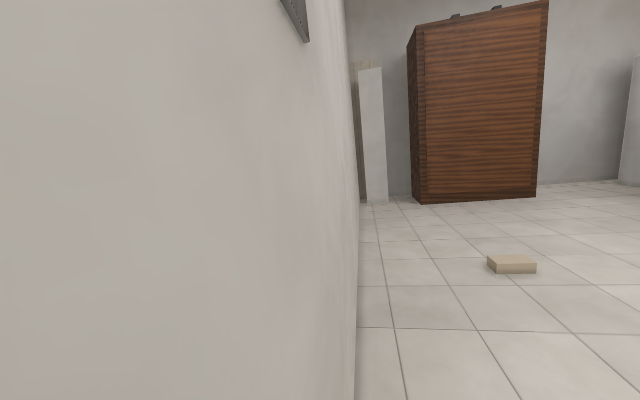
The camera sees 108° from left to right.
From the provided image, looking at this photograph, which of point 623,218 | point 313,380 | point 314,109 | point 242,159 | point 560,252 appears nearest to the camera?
point 242,159

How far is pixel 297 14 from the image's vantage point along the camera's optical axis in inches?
11.60

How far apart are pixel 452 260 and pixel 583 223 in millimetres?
1182

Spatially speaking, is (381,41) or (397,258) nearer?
(397,258)

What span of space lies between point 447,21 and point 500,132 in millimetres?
1217

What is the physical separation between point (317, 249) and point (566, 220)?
237.9cm

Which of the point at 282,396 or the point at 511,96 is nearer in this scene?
the point at 282,396

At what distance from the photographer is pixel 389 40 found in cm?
296.2

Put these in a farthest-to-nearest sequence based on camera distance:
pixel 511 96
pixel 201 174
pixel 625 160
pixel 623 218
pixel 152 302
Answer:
pixel 625 160 > pixel 511 96 > pixel 623 218 > pixel 201 174 > pixel 152 302

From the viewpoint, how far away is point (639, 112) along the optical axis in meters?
2.37

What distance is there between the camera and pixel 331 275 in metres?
0.46

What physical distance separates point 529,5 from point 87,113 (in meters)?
3.40

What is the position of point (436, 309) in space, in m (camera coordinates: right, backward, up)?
(0.501, -1.012, -0.471)

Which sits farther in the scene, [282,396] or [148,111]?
[282,396]

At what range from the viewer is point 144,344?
78 mm

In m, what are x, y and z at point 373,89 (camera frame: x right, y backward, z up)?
(0.629, -2.765, 1.298)

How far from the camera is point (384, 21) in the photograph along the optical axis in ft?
9.61

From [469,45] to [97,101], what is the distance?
3.07 meters

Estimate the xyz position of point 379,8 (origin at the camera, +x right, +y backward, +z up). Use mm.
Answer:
(735, -2908, 2366)

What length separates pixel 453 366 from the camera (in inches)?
29.56

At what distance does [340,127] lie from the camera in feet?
3.12

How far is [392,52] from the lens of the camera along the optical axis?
2984 millimetres

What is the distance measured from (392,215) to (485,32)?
1958mm
